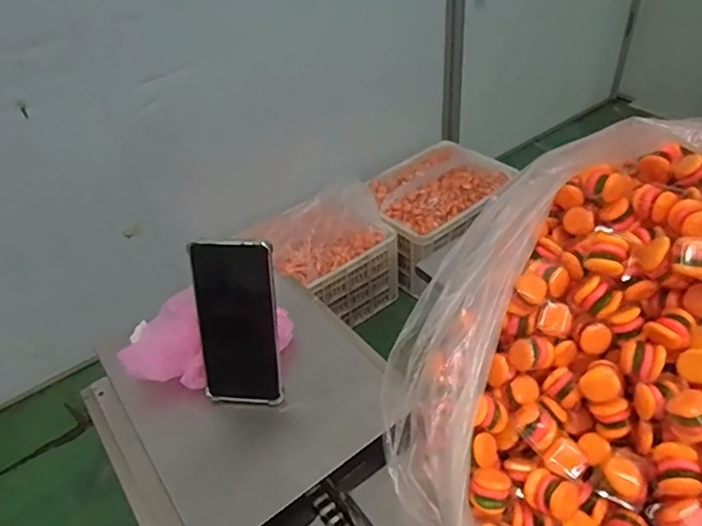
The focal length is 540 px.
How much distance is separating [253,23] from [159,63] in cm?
29.4

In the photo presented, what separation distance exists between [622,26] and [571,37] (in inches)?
10.30

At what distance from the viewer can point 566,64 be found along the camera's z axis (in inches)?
93.26

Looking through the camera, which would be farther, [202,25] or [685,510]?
[202,25]

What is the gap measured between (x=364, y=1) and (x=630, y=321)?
145.2cm

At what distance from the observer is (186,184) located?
159.0cm

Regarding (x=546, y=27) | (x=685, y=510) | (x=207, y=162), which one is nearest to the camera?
(x=685, y=510)

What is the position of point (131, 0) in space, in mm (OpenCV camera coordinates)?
(-404, -483, 1001)

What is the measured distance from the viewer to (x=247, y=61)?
1455mm

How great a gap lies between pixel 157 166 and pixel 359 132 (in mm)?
743

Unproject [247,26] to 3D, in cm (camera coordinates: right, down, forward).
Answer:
(-26.3, -60.1, 137.9)

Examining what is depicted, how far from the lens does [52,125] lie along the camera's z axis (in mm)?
1151

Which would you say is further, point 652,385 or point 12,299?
point 12,299

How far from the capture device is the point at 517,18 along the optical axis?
202.6 centimetres

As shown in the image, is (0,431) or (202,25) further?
(0,431)

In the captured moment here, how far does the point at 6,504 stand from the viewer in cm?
135.6

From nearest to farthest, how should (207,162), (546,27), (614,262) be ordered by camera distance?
(614,262)
(207,162)
(546,27)

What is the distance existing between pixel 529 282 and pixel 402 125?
62.99 inches

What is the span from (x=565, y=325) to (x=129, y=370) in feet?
1.40

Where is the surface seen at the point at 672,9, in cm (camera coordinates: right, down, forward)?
(131.6, -104.1, 222.9)

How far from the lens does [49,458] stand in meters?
1.45

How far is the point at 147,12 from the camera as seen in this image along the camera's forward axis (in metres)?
1.07

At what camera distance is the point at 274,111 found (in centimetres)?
165.0
